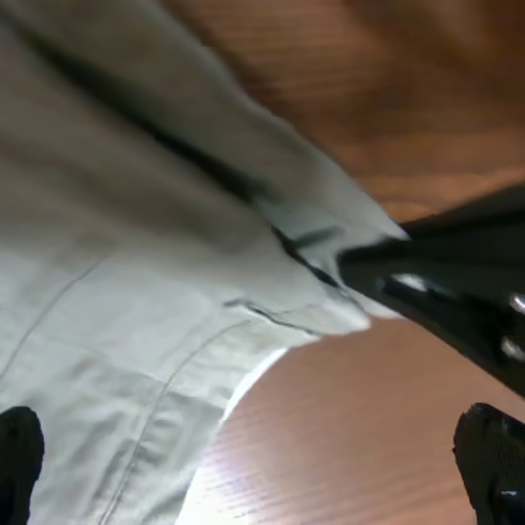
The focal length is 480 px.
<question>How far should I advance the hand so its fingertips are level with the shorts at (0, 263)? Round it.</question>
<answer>roughly 12 centimetres</answer>
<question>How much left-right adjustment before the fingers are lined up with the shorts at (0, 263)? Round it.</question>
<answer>12 centimetres left</answer>
